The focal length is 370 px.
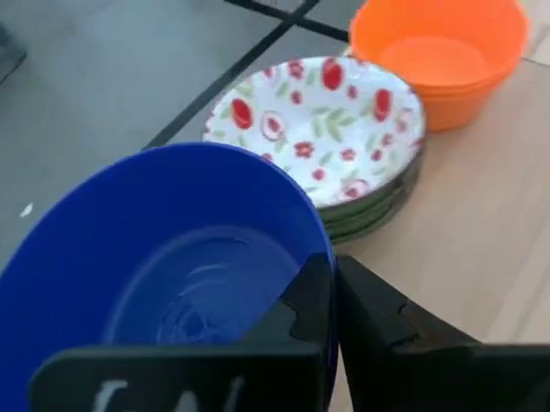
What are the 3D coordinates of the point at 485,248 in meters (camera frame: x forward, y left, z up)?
(0.225, -0.133, -0.027)

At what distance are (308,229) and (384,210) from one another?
0.075 metres

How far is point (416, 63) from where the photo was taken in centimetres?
28.1

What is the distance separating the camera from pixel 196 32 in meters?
2.046

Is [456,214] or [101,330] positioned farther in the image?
[456,214]

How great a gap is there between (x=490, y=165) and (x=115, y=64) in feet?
7.126

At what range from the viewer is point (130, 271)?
152 millimetres

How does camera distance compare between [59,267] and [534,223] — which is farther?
[534,223]

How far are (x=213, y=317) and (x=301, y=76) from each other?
0.502ft

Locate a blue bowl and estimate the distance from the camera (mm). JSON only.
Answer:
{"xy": [154, 280], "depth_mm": 154}

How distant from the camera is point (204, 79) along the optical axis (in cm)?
184.1

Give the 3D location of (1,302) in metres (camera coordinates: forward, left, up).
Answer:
(0.123, 0.087, -0.031)

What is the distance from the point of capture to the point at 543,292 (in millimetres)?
245

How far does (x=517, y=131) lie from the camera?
0.261 meters

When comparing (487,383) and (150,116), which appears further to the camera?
(150,116)

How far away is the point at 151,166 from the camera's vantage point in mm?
138

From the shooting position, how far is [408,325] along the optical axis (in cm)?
6.2

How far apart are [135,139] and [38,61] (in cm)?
99.1
